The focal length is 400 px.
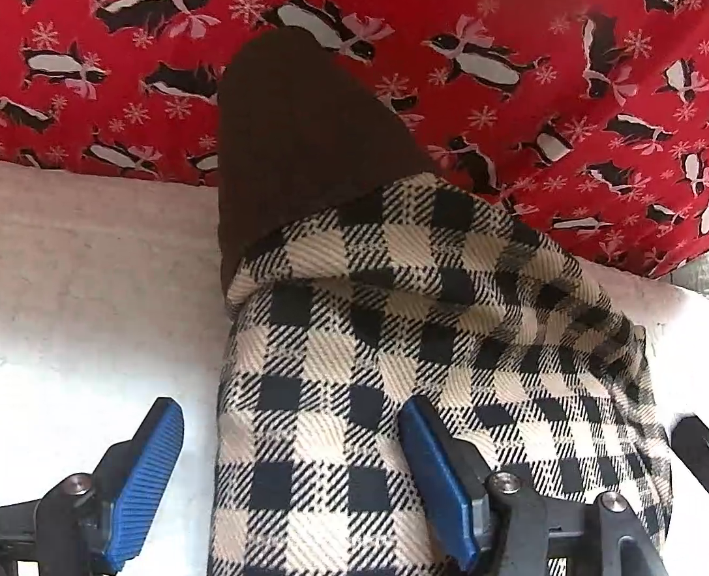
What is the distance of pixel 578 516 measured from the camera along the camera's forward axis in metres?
0.077

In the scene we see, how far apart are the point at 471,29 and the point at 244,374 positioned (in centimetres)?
17.4

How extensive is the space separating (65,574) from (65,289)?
0.143m

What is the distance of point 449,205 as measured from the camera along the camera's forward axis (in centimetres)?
13.2

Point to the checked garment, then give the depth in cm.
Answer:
[376,394], 12.3 cm

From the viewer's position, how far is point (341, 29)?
155 millimetres

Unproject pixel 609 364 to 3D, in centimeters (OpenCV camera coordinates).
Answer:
(13.2, 3.6, 17.3)

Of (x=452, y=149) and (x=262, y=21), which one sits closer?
(x=262, y=21)

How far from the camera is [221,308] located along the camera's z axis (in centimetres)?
16.9

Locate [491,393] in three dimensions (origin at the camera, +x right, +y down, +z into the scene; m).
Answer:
(0.052, 0.038, 0.141)

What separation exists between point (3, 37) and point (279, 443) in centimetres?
23.9

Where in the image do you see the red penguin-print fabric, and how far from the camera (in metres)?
(441, 3), 0.141 metres

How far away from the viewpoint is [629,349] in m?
0.172

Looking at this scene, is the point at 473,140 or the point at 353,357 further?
the point at 473,140

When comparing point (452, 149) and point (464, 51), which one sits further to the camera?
point (452, 149)

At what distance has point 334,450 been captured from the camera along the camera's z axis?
10.7 centimetres

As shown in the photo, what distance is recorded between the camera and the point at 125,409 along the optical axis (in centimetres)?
13.6

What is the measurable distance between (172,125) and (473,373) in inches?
7.59

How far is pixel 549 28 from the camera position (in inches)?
5.62
